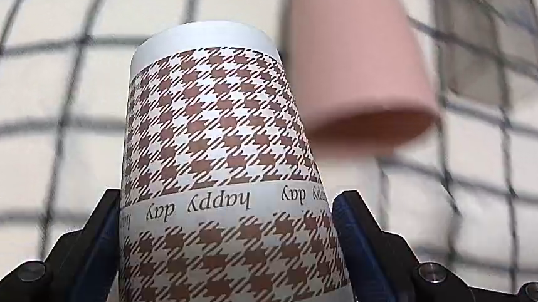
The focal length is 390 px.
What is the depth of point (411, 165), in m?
0.21
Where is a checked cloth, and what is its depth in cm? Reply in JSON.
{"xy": [36, 63], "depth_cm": 21.3}
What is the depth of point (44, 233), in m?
0.18
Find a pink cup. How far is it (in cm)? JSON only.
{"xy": [355, 51], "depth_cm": 15.9}
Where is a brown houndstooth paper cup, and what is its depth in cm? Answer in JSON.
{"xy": [217, 176], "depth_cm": 8.6}
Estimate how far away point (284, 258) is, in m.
0.08
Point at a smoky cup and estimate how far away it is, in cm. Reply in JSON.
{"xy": [493, 26], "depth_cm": 21.5}
